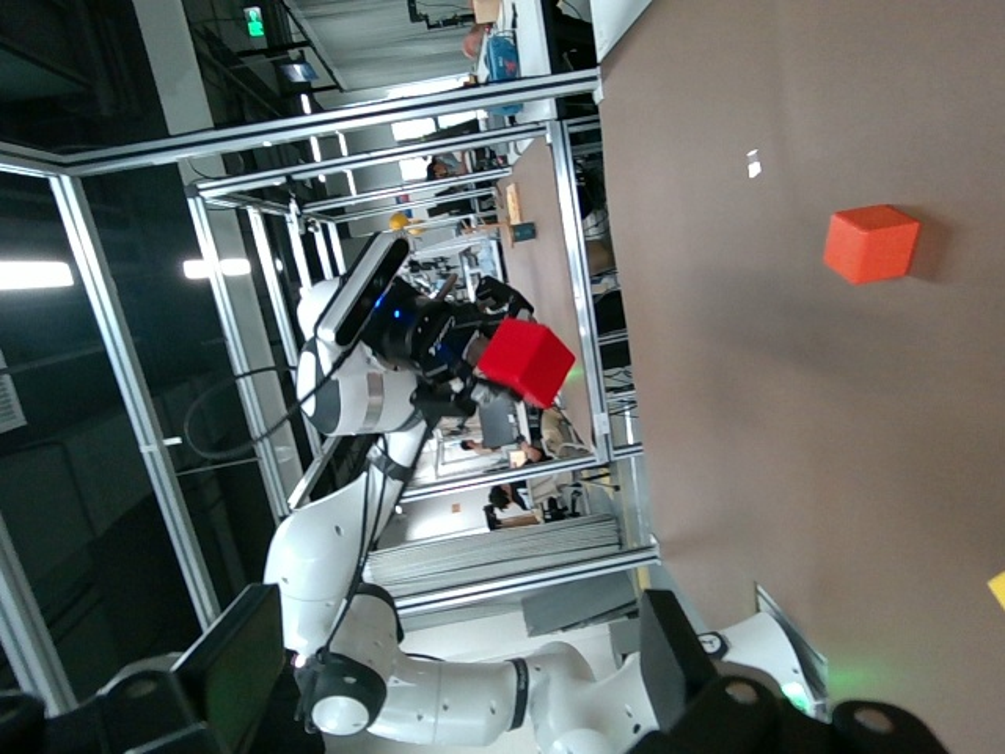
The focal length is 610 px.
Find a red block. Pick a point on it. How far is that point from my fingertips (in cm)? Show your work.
Where the fingertips would meet: pixel (466, 600), depth ≈ 16.4 cm
Red block: pixel (870, 239), depth ≈ 50.0 cm
Forward = object depth - fingertip depth = 50.0 - 16.4 = 33.6 cm
Right of the fingertips ≈ 31.3 cm
Down from the fingertips ≈ -17.6 cm
Total distance = √(forward² + right² + down²) = √(33.6² + 31.3² + (-17.6)²) = 49.2 cm
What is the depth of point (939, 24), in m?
0.448
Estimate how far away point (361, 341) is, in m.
0.529
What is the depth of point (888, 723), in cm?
9.3
